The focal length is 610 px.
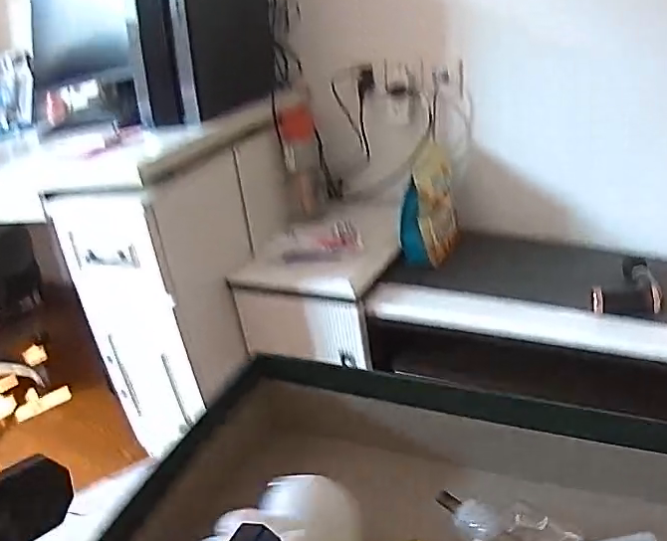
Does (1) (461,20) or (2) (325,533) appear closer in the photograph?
(2) (325,533)

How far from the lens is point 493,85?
120.7 cm

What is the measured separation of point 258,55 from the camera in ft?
4.231

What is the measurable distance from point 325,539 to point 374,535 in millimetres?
53

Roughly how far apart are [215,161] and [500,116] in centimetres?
58.2

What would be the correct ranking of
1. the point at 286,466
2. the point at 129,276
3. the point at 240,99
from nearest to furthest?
the point at 286,466
the point at 129,276
the point at 240,99

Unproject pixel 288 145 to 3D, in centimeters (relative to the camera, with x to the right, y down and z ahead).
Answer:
(-10.7, -27.5, 134.3)

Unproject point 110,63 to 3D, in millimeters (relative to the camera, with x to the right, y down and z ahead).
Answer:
(-597, -543, 1459)

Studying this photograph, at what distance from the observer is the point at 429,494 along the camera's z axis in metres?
0.307

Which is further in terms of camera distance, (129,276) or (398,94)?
(398,94)

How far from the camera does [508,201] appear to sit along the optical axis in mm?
1301

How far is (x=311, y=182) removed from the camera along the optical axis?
4.548 ft

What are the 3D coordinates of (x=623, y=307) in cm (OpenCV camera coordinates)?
(49.7, 5.6, 97.6)

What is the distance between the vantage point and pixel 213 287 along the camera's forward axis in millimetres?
1221

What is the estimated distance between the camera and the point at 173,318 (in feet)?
3.727

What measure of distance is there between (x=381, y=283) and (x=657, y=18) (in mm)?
751

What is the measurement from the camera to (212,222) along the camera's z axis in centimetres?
119.1

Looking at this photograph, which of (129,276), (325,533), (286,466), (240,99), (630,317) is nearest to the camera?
(325,533)

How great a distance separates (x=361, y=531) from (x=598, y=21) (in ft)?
3.583

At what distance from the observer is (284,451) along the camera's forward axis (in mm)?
351

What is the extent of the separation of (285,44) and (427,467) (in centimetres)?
126.2

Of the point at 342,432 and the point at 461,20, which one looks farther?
the point at 461,20

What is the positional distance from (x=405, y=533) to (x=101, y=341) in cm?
115.5
